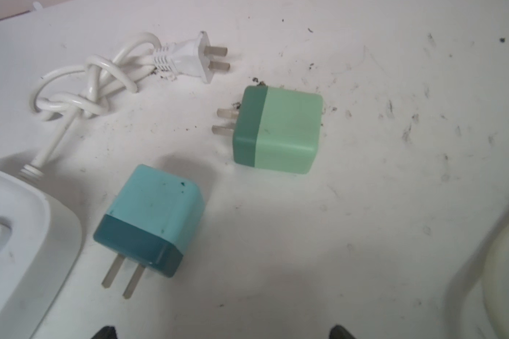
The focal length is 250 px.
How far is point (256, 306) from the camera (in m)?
0.122
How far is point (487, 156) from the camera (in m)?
0.139
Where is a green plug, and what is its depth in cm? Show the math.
Pixel: (278, 116)
Edge pixels: (236, 122), (319, 135)
Size in pixels = √((319 − 236)² + (135 − 122)²) = 84 px
Physical size ≈ 4.5 cm
Distance = focal length × physical size ÷ size in pixels = 250 × 4.5 ÷ 84 = 13.4 cm
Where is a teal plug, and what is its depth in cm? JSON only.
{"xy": [147, 227], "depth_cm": 12.0}
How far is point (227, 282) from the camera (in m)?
0.129
